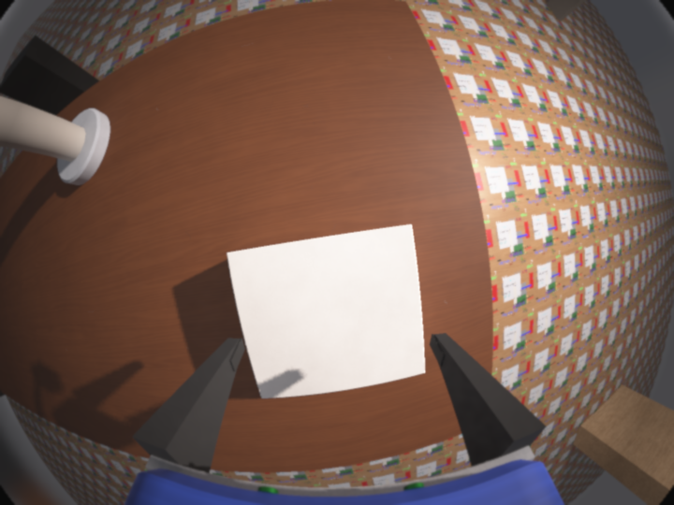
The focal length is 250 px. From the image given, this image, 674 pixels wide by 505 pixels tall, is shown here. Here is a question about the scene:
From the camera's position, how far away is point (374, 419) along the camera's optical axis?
0.676 ft

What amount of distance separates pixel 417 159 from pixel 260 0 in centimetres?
140.5

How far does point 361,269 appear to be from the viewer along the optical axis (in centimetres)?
15.8

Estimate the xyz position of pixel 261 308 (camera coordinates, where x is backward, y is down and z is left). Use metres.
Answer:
(-0.156, 0.036, 0.048)

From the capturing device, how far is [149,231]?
0.187m

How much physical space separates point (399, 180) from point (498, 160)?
99.1 cm

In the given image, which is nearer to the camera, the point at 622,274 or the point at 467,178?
the point at 467,178

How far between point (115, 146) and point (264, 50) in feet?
0.604

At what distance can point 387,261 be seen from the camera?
0.159 meters

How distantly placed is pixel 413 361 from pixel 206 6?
1702 millimetres

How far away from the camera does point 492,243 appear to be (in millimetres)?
894

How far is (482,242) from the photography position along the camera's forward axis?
0.204 metres

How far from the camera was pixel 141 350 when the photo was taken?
191 mm

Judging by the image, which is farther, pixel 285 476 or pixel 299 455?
pixel 285 476

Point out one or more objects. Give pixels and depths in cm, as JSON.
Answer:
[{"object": "box", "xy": [330, 311], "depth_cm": 15.8}]

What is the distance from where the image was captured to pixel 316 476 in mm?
905

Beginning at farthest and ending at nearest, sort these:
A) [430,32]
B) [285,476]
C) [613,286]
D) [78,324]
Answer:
[613,286] → [285,476] → [430,32] → [78,324]

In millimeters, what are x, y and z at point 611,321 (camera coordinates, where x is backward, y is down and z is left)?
(-984, 484, -1934)
